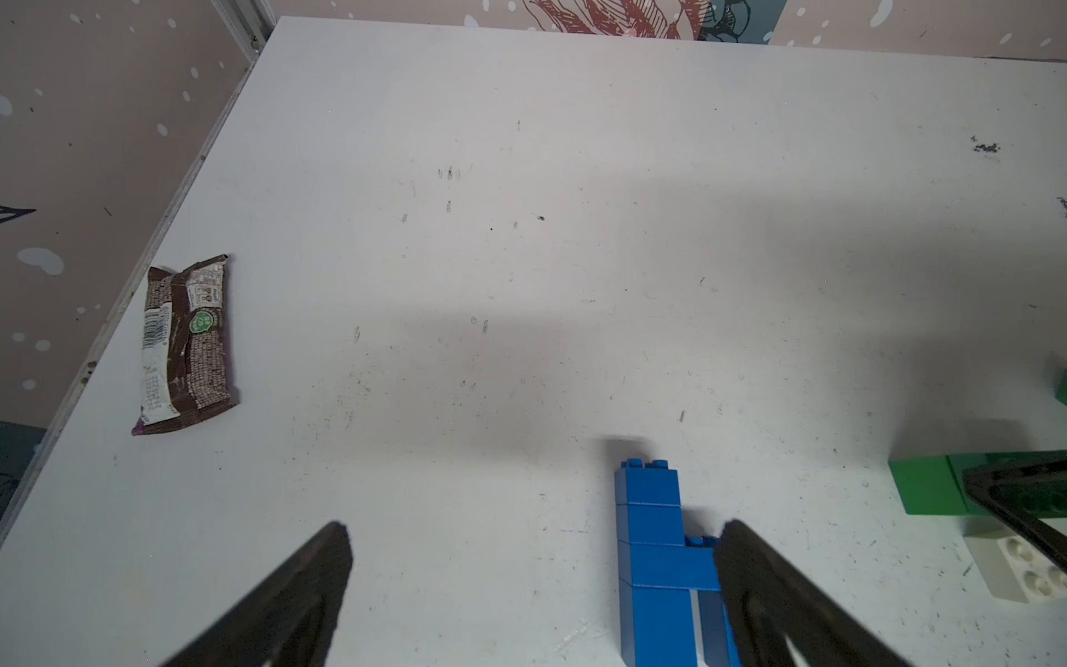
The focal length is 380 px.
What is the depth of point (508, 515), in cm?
24.3
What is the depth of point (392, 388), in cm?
27.4
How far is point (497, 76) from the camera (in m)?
0.410
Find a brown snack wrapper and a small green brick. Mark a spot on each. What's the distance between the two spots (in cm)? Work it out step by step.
Brown snack wrapper: at (183, 343), depth: about 26.6 cm
Small green brick: at (928, 487), depth: about 23.6 cm
Gap across the image: about 50.5 cm
Depth gap = 26.6 - 23.6 = 3.0 cm
Total distance = sqrt(gap across the image^2 + depth gap^2) = sqrt(50.5^2 + 3.0^2) = 50.6 cm
